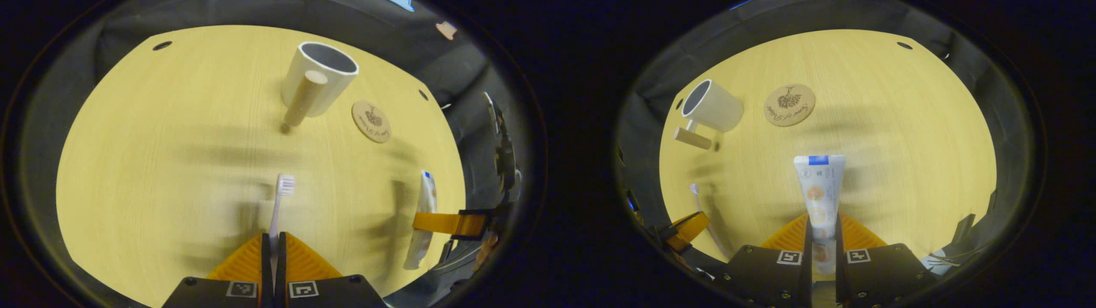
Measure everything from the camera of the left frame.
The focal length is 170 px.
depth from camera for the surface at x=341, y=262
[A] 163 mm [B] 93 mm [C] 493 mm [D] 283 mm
[A]
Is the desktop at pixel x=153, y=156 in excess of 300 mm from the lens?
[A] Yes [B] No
[B]
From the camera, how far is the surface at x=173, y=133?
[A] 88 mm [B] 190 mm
[B]
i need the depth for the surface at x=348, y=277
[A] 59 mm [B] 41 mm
[A]
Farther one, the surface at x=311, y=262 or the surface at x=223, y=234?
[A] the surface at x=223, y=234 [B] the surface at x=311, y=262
[A]
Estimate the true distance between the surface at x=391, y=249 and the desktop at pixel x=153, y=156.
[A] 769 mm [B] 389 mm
[B]
